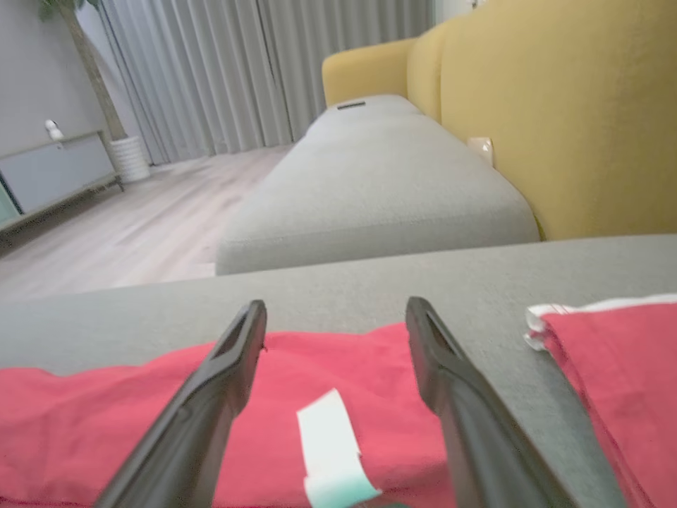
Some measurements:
the depth at the surface at 494,28? 78.8 cm
Which of the surface at 431,231 and the surface at 226,130 is at the front, depth-wise? the surface at 431,231
Which lies at a shorter distance from the camera: the surface at 336,189 or the surface at 416,248? the surface at 416,248
What distance separates the surface at 336,189 from the surface at 494,28? 52.0 cm
